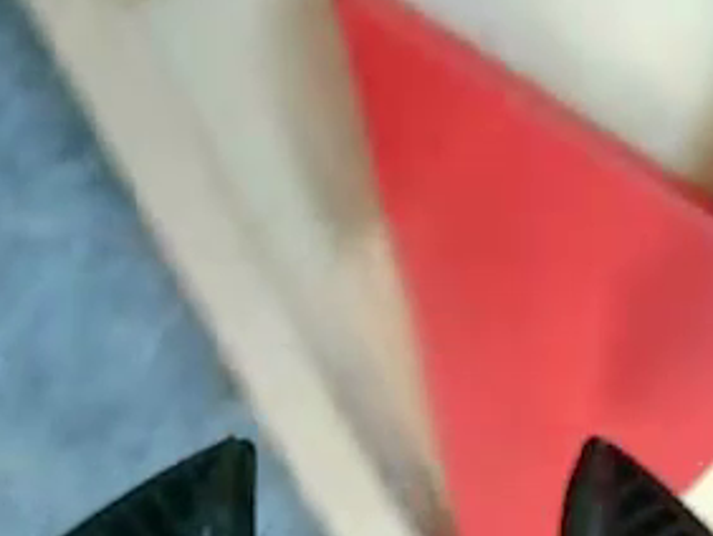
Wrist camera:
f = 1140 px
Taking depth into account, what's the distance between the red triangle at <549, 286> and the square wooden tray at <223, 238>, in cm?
3.8 centimetres.
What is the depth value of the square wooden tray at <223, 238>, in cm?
13.3 centimetres.
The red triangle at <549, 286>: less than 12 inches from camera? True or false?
True.
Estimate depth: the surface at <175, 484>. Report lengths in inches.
4.4 inches.
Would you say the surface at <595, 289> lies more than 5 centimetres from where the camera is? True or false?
True.
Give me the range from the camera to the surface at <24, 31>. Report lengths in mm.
127 millimetres.
